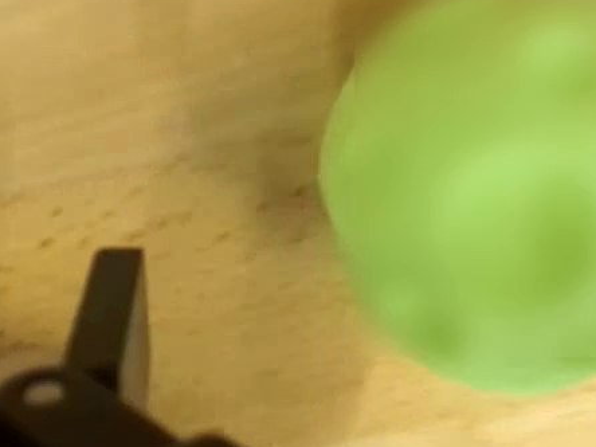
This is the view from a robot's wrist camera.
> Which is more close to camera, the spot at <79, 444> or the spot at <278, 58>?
The spot at <79, 444>.
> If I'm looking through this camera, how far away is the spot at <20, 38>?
6.6 inches.
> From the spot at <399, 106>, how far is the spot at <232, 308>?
3.0 inches.
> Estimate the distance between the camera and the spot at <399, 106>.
5.6 inches.
